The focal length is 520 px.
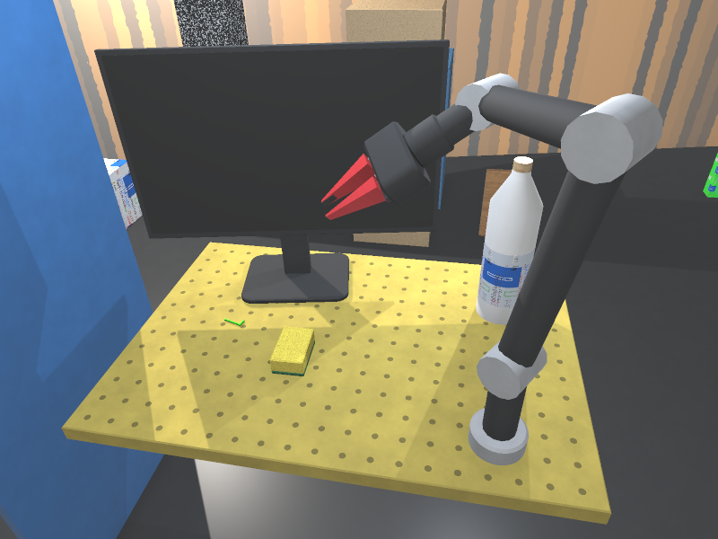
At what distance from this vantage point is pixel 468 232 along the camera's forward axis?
2612 millimetres

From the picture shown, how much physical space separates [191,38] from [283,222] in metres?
1.483

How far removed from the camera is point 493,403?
0.703 m

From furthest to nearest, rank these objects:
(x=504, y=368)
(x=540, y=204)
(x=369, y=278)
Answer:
(x=369, y=278)
(x=540, y=204)
(x=504, y=368)

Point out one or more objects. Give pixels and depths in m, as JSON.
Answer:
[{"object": "sponge", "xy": [293, 351], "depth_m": 0.892}, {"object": "bottle", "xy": [509, 242], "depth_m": 0.887}, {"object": "monitor", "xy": [271, 145], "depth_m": 0.950}]

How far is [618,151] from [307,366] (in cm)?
62.3

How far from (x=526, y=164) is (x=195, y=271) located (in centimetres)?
72.8

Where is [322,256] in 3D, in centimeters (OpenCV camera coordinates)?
(-8.2, -2.9, 117.7)

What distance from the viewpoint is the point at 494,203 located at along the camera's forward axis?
2.885ft

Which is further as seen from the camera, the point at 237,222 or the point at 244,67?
the point at 237,222

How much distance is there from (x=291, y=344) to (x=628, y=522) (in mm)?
1090

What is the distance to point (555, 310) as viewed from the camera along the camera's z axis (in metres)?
0.584

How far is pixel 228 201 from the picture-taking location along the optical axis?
1.014m

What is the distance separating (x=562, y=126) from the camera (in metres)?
0.506

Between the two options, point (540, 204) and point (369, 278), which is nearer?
point (540, 204)

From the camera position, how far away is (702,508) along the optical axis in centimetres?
140.3

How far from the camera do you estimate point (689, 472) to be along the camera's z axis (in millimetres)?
1490

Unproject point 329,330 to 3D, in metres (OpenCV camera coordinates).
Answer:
(-0.055, 0.114, 0.986)
